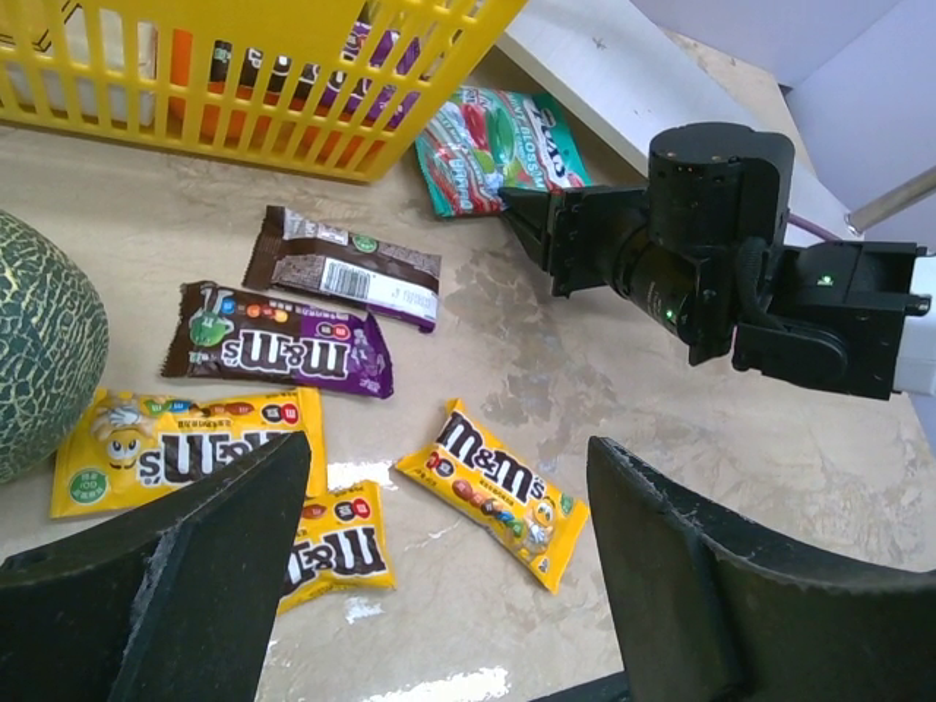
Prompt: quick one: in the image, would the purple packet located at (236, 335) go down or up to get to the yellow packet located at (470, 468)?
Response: down

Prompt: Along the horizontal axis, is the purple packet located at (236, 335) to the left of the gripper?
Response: yes

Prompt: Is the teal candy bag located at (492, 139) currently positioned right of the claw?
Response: yes

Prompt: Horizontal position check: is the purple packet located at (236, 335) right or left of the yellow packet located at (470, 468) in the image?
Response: left

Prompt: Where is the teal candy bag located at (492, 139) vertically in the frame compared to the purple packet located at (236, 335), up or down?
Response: up

